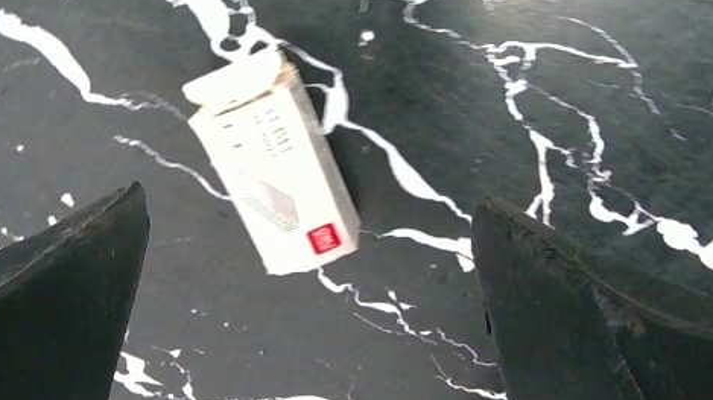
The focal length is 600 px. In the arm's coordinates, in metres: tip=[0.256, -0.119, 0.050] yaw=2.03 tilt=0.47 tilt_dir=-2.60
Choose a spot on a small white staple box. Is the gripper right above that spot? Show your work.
Small white staple box: at (274, 165)
Where the gripper would land: (309, 175)
Gap right in the image ~ -0.010 m
Gap up in the image ~ 0.003 m
Image right, in the arm's axes = (cos(yaw), sin(yaw)) = (cos(2.03), sin(2.03)) = (-0.443, 0.896)
Image up, in the arm's axes = (-sin(yaw), cos(yaw)) = (-0.896, -0.443)
Move = gap right * image right + gap up * image up = -0.010 * (-0.443, 0.896) + 0.003 * (-0.896, -0.443) = (0.002, -0.010) m
Target = tip + move = (0.256, -0.119) + (0.002, -0.010) = (0.258, -0.129) m
Length of the move = sqrt(0.002**2 + (-0.010)**2) = 0.010 m
Lined up (within 0.02 m)? 0.010 < 0.02, so yes
